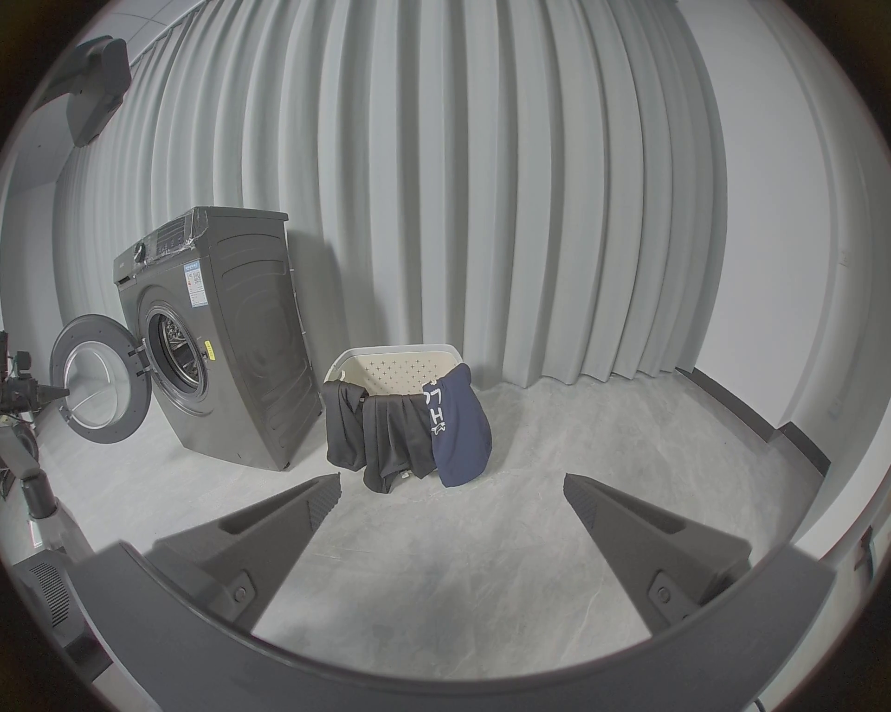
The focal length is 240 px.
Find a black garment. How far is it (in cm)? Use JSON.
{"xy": [394, 421], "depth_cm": 59.4}
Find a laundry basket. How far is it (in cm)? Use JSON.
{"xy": [382, 369], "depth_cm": 82.7}
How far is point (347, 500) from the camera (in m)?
0.634
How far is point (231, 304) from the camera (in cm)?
50.0
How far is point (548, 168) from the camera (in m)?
0.745
